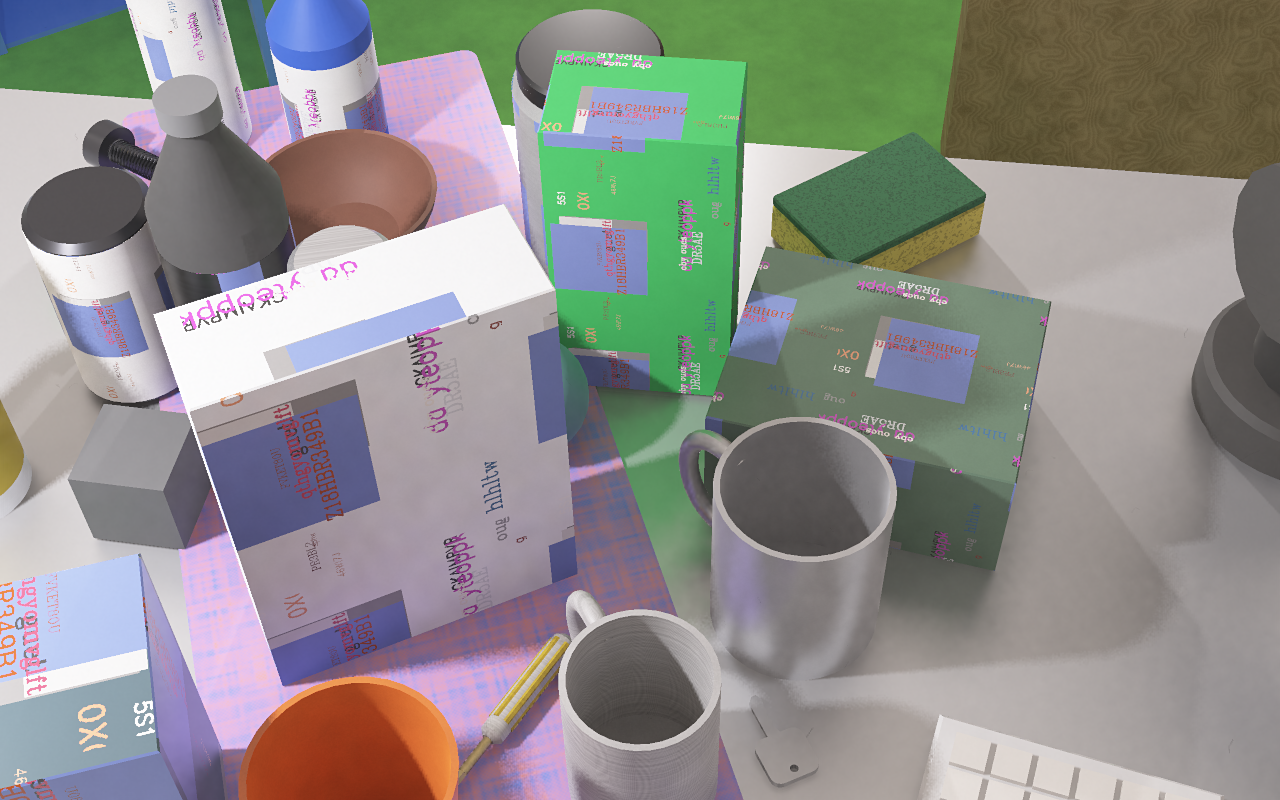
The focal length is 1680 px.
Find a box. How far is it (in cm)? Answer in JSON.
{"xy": [384, 436], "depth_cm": 71.4}
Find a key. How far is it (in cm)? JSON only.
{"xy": [782, 750], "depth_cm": 78.4}
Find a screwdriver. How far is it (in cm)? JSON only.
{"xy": [519, 698], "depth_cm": 79.2}
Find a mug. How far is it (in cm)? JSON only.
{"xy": [638, 703], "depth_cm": 78.6}
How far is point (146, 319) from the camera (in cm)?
88.7
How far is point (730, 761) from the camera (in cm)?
78.5
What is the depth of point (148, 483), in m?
0.83
